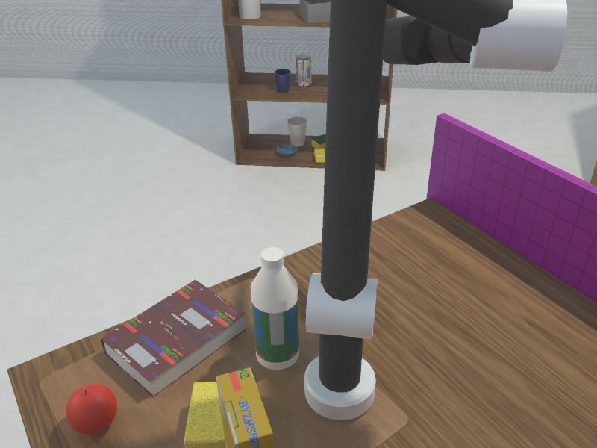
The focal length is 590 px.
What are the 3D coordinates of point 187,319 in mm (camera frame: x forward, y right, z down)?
(896, -168, 145)

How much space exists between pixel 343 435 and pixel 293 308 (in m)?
0.175

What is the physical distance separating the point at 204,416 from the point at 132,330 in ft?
0.676

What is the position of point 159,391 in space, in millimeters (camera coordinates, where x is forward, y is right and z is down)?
(825, -194, 234)

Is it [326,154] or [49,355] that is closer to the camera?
[326,154]

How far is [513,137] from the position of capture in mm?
2764

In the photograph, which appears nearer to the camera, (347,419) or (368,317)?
(368,317)

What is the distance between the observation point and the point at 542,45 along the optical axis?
1.886ft

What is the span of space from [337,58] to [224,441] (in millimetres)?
462

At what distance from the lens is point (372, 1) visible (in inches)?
22.04

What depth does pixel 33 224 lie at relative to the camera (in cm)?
224.2

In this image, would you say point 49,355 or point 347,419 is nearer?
point 347,419

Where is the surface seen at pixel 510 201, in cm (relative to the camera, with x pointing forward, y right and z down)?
(104.7, 37.4, -4.0)

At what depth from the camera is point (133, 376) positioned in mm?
846

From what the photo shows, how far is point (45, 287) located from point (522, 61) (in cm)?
175.0

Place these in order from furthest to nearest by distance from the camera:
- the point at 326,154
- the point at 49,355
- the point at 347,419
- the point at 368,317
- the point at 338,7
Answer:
the point at 49,355 > the point at 347,419 > the point at 368,317 > the point at 326,154 > the point at 338,7

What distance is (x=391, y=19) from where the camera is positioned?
2.399 feet

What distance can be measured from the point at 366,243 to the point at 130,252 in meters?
1.564

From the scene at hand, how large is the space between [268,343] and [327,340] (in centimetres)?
12.5

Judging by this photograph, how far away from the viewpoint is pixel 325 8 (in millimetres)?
2219

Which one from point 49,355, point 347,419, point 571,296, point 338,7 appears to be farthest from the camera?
point 571,296

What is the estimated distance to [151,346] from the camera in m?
0.852

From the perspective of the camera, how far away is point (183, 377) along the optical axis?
847mm
